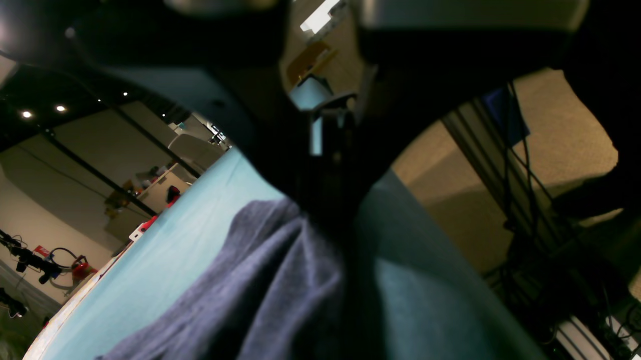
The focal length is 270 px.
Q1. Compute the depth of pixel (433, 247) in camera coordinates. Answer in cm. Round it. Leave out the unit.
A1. 10

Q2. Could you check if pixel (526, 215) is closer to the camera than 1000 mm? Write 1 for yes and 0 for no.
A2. 1

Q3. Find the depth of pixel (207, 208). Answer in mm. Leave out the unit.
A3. 368

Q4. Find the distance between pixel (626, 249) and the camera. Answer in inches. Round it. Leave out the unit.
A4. 23

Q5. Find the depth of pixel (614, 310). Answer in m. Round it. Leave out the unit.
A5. 0.50

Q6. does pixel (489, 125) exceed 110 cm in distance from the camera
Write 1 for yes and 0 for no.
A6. 0

